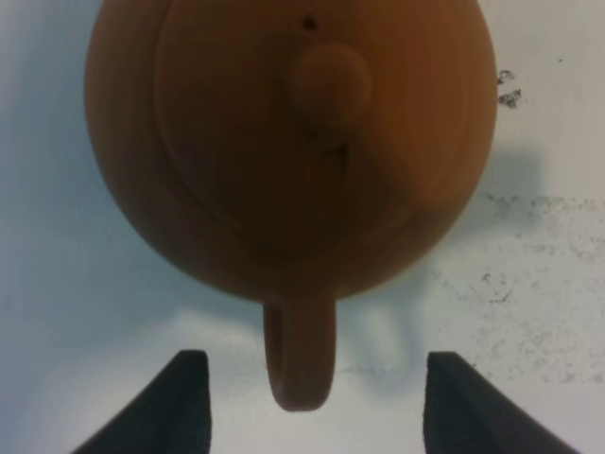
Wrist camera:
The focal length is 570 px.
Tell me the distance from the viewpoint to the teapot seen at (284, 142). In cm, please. Roughly 10.7 centimeters
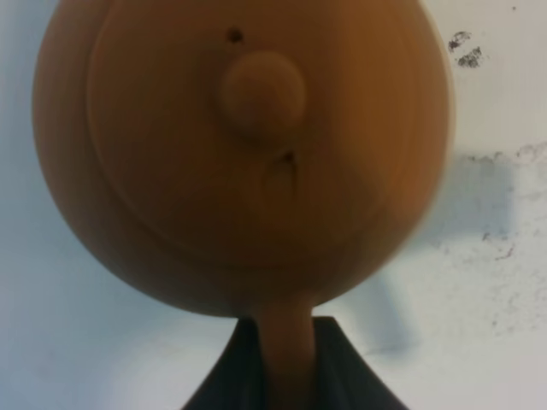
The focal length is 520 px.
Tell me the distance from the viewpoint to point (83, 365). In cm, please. Roughly 17.6 centimeters
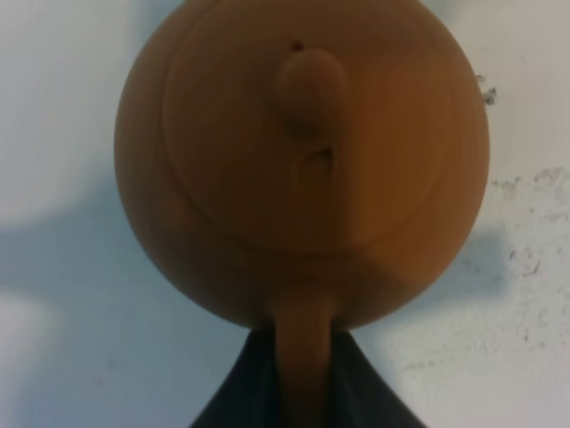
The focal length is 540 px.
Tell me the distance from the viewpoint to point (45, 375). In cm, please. Roughly 19.5 centimeters
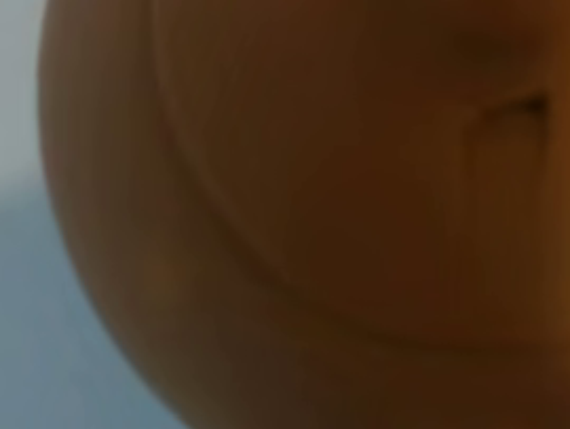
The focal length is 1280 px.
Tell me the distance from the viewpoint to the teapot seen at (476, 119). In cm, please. Roughly 9.7 centimeters
